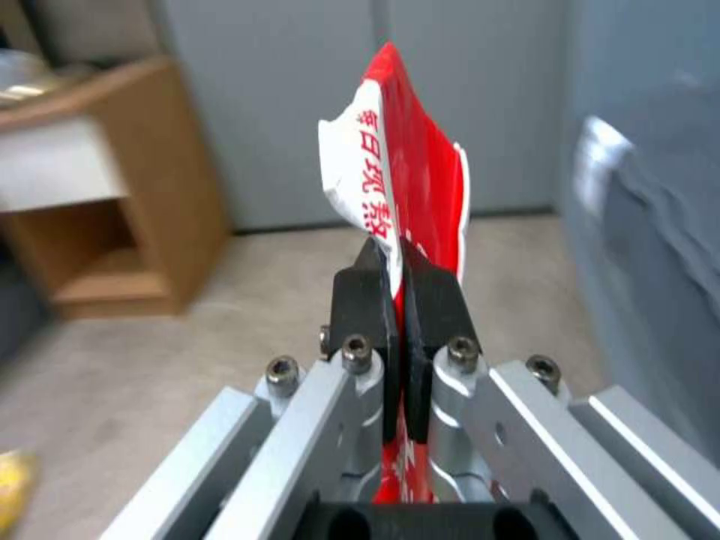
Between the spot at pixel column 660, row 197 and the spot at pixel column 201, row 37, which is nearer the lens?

The spot at pixel column 660, row 197

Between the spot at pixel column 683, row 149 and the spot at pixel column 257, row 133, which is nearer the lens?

The spot at pixel column 683, row 149

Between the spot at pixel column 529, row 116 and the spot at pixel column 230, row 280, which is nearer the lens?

The spot at pixel column 529, row 116

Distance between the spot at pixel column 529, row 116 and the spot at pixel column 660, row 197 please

~0.542 m

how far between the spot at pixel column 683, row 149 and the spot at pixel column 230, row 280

~0.970 m

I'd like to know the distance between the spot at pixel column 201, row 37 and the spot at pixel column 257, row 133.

~0.223 m

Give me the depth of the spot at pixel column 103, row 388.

~0.833 m

